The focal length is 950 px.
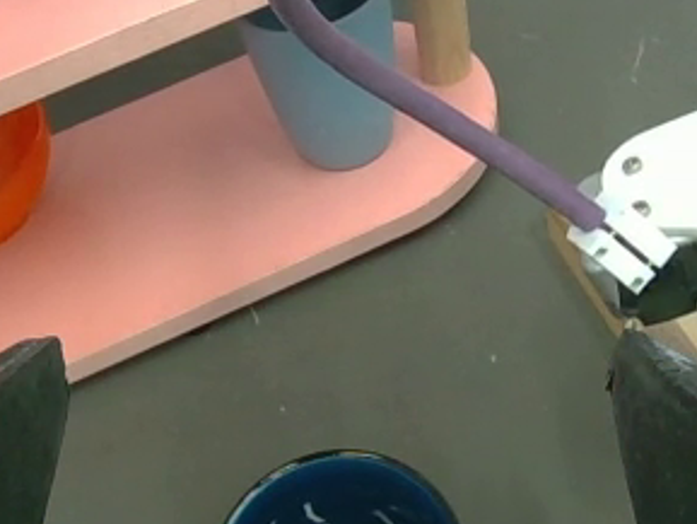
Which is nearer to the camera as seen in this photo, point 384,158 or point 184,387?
point 184,387

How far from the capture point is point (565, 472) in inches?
16.32

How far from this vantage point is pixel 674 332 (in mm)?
418

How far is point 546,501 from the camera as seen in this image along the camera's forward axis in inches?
16.06

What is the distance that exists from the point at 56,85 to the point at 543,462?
0.26m

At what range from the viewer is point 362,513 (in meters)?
0.36

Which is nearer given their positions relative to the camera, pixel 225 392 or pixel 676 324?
pixel 676 324

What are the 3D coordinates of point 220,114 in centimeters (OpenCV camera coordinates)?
(-7.8, -8.9, 56.7)

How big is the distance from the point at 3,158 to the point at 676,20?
412mm

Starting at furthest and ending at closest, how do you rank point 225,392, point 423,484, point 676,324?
1. point 225,392
2. point 676,324
3. point 423,484

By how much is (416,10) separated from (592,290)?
0.18 m

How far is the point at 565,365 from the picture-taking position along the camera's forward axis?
0.45 metres

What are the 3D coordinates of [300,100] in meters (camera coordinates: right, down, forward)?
(-0.024, -0.081, 0.469)

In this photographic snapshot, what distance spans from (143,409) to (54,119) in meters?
0.23

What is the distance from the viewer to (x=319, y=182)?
1.690ft

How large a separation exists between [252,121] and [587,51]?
0.21m

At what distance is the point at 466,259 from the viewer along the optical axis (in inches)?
19.57

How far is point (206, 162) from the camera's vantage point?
54.2cm

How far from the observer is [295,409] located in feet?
1.50

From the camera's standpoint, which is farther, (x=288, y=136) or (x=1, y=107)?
(x=288, y=136)

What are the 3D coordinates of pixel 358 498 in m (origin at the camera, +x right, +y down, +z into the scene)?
(0.003, 0.088, 0.352)

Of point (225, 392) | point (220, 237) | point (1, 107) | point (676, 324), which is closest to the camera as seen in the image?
point (1, 107)

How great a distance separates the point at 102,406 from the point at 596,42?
367mm
